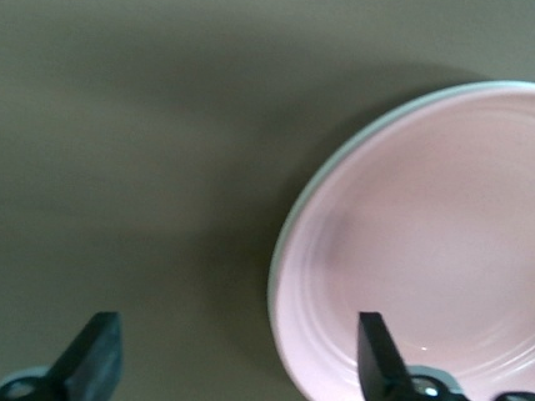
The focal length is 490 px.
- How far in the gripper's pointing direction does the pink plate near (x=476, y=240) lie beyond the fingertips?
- 8.7 cm more.
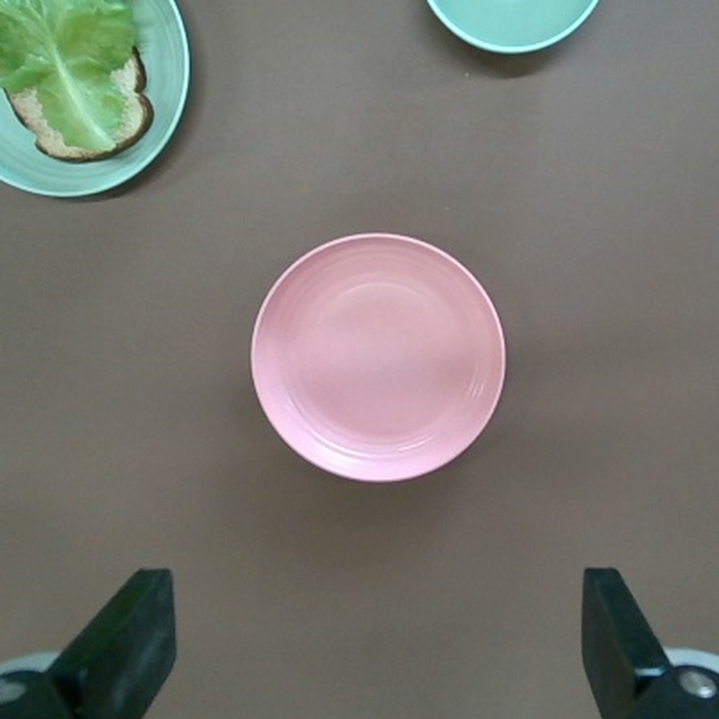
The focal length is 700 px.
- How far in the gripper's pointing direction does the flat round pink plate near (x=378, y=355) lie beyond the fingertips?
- 40.0 cm more.
